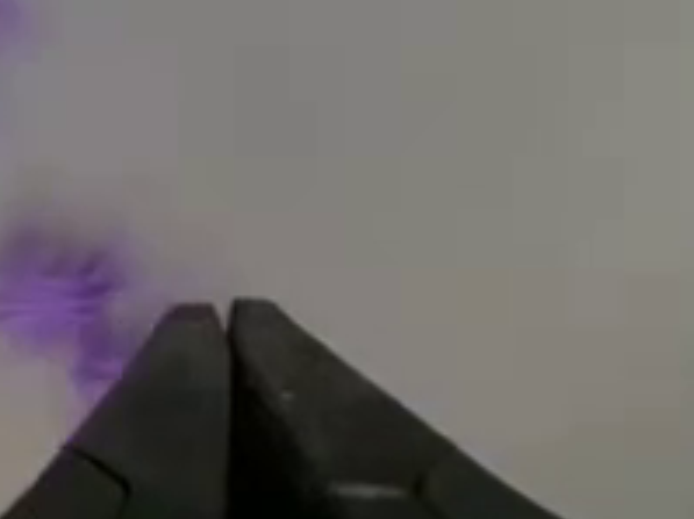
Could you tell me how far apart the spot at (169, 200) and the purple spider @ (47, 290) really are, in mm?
They're about 23 mm apart.
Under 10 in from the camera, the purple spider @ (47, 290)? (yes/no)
yes
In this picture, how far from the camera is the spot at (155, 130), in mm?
Its depth is about 159 mm.
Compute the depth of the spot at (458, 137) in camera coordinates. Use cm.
Somewhere near 16.6 cm.
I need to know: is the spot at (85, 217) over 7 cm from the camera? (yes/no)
yes
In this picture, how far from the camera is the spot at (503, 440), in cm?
18.9 cm.
